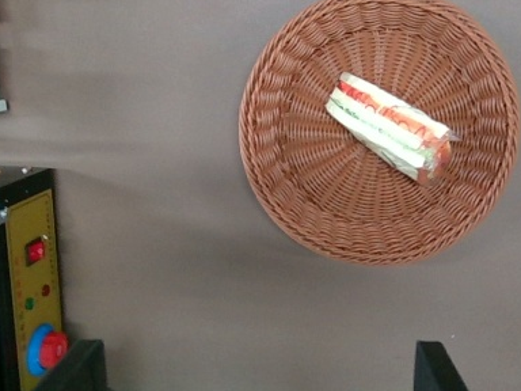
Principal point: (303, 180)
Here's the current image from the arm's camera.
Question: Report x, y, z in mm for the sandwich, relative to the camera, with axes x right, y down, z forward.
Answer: 82, -52, 510

